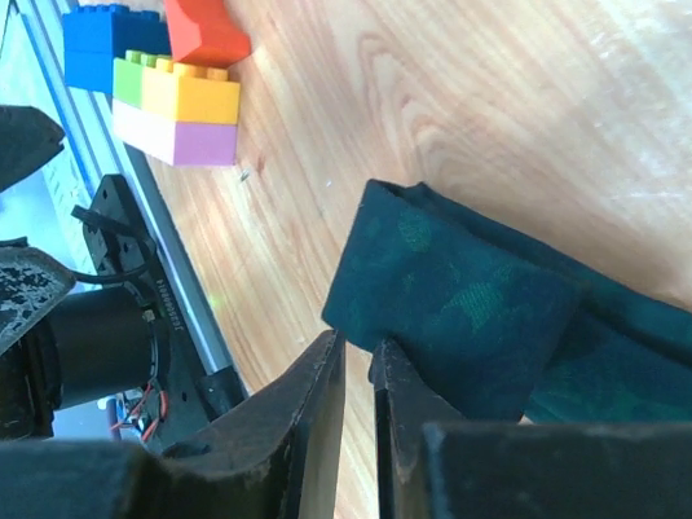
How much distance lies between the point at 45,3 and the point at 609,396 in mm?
461

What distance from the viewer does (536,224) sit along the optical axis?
164mm

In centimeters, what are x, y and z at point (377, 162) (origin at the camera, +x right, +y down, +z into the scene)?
(1.2, -3.6, 20.7)

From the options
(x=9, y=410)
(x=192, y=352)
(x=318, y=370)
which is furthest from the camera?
(x=192, y=352)

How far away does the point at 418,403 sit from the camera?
0.304 ft

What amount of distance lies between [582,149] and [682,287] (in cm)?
4.5

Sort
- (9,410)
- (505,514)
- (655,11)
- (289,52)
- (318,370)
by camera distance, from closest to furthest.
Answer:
(505,514), (318,370), (655,11), (289,52), (9,410)

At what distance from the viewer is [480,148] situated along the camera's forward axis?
0.17 metres

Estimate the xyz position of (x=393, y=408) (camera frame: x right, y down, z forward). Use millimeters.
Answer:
(8, 24, 90)

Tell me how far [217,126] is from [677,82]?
0.19 m

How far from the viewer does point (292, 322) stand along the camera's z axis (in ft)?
0.84

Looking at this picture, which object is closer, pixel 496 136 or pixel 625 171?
pixel 625 171

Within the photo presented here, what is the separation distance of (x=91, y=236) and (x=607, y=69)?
0.34 m

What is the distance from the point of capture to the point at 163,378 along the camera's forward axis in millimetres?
332

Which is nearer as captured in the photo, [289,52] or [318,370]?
[318,370]

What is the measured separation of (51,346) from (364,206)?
208 mm

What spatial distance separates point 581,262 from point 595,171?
26 millimetres

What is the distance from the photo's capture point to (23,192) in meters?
0.51

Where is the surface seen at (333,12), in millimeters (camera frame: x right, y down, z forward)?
(-5, -94, 214)

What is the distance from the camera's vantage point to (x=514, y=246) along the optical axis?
16.4cm

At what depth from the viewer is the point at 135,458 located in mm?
37

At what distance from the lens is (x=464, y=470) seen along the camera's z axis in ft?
0.10

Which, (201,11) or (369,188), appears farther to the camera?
(201,11)
